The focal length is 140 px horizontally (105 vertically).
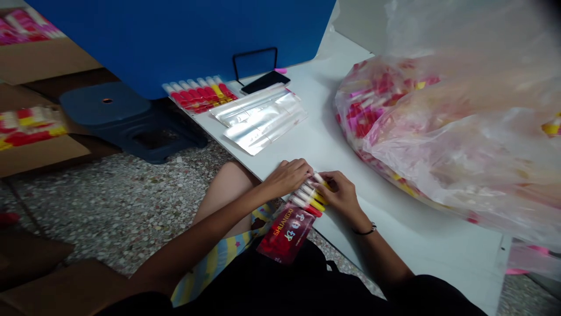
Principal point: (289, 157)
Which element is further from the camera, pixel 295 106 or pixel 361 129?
pixel 295 106

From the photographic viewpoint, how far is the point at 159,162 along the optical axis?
2.846 feet

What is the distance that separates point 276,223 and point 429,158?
0.339m

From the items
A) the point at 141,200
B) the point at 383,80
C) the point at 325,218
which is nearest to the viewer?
the point at 325,218

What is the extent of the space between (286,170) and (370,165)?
231 millimetres

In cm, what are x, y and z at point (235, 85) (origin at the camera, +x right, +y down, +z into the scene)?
(-16.2, -28.6, 41.4)

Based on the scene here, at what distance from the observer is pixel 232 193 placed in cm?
31.9

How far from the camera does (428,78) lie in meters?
0.292

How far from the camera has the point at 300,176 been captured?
0.923ft

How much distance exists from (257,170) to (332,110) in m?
0.353

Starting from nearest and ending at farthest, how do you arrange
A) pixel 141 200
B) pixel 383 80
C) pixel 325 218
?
pixel 325 218
pixel 383 80
pixel 141 200

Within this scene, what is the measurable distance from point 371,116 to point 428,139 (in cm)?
12.7

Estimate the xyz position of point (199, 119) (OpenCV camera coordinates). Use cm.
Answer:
(-22.8, -12.8, 35.3)

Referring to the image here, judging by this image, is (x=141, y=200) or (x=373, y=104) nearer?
(x=373, y=104)

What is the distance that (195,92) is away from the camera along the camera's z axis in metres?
0.321

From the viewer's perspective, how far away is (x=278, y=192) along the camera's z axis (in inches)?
10.50

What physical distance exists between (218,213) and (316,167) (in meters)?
0.248

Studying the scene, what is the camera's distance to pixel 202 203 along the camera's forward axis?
0.320m

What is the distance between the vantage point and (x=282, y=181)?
0.900 ft

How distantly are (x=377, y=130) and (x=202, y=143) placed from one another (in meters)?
1.021

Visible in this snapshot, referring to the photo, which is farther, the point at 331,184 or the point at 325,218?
the point at 331,184

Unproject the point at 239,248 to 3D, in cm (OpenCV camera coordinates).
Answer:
(-10.1, 24.6, 28.0)

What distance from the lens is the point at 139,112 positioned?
551 mm
